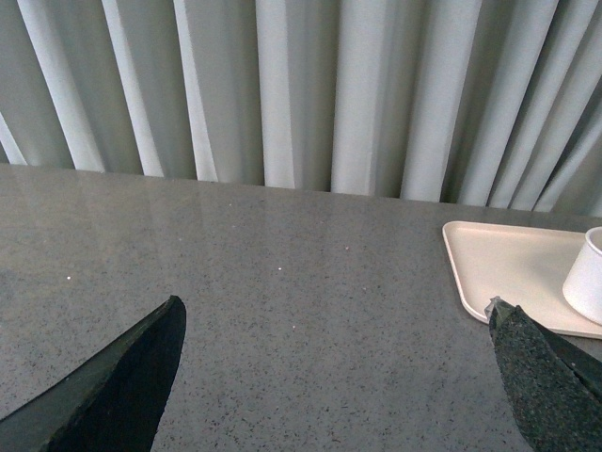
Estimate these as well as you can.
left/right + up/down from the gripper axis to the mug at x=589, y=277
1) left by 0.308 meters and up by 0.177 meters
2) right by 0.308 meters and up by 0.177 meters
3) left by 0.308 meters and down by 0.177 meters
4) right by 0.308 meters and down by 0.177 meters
4)
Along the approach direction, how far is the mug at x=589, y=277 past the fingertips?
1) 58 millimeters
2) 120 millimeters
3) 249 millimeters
3)
